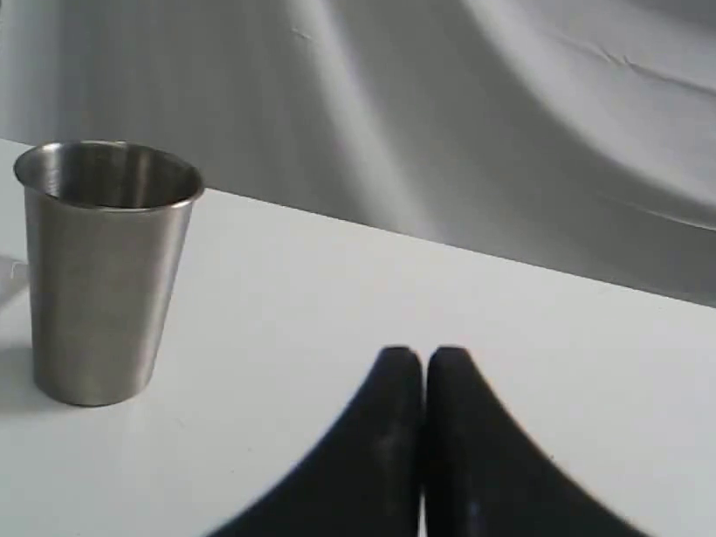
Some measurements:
### the depth at the surface at column 112, row 131?
4.5 feet.

### Depth reading at the surface at column 579, row 392?
1.8 feet.

### camera to the surface at column 713, row 141 distance pls
4.5 feet.

### how far apart the surface at column 713, row 141 and the surface at column 112, row 131
3.5 feet.

